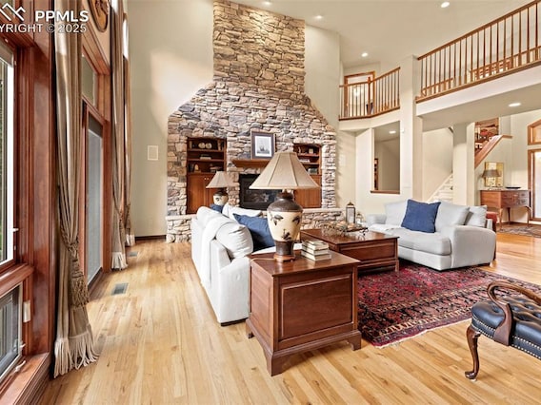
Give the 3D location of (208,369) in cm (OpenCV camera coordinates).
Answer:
(-39, 105, 180)

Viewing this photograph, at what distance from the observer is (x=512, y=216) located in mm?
8628

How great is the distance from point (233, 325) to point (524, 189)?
983 centimetres

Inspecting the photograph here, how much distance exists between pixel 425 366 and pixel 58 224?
2452mm

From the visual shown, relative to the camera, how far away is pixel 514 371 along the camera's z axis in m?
1.75

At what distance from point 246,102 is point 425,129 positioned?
196 inches

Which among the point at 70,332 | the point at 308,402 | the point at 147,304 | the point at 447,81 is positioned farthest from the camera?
the point at 447,81

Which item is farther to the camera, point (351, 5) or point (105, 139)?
point (351, 5)

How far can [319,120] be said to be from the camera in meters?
7.72

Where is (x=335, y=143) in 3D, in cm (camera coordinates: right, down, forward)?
(181, -165, 788)

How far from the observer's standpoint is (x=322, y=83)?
7.88 meters

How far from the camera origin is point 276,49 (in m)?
7.32

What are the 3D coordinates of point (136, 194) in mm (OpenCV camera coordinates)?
(-2853, -176, 6151)

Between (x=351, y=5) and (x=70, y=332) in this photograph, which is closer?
(x=70, y=332)

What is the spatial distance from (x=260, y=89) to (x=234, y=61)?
88 centimetres

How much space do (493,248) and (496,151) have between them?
6331 mm

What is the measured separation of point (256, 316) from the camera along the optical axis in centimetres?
207

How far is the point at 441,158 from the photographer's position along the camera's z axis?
8.88 m

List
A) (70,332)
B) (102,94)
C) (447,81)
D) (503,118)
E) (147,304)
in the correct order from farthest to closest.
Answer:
(503,118) → (447,81) → (102,94) → (147,304) → (70,332)

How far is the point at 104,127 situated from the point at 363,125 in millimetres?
6605

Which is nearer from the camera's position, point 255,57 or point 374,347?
point 374,347

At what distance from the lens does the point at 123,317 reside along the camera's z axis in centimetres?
253

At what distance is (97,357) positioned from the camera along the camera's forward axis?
1913 millimetres
